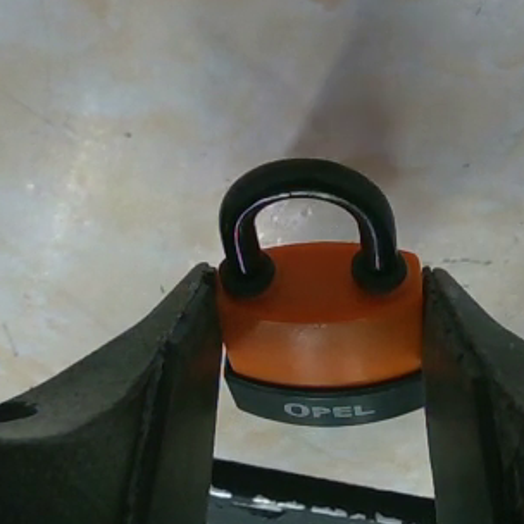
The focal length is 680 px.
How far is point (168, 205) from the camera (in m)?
0.171
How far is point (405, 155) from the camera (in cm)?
15.8
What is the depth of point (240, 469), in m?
0.301
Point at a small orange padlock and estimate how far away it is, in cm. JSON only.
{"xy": [321, 318], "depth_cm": 12.9}
